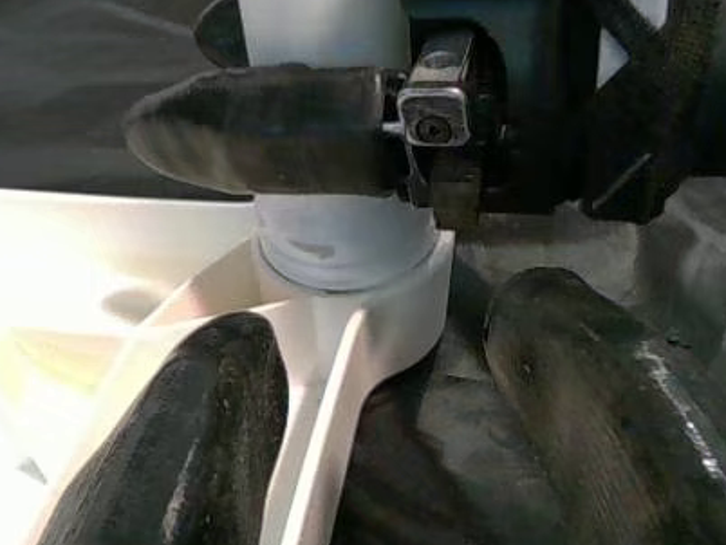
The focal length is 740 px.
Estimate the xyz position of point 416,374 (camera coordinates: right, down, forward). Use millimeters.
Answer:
(15, 29, 210)

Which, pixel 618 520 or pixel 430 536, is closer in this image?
pixel 618 520

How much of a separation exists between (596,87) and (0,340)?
17.1 centimetres

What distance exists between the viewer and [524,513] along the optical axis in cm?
17.7

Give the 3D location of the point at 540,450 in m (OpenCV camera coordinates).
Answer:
(0.022, 0.022, 0.093)

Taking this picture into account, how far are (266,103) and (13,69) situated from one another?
9.87 inches

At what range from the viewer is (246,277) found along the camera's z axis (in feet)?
0.685

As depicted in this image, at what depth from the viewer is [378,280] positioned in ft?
0.618

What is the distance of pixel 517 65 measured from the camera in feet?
0.427

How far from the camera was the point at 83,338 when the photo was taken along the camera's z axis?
0.654 ft

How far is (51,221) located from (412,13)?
0.129 metres

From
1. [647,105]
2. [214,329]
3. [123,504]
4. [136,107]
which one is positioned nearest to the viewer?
[123,504]

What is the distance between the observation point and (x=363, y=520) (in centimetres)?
17.7

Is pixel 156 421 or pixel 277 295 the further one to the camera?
pixel 277 295

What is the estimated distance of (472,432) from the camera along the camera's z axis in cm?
19.4

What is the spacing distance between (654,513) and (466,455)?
0.128 metres

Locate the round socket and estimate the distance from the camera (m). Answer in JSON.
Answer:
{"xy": [345, 287], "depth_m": 0.189}

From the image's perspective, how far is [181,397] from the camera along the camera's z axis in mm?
72
